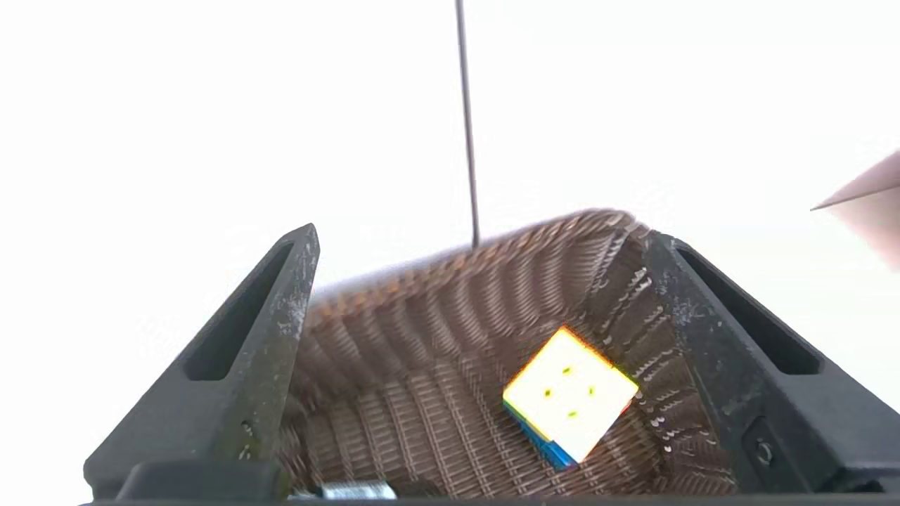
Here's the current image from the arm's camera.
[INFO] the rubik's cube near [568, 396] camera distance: 275 mm
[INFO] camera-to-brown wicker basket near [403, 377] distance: 349 mm
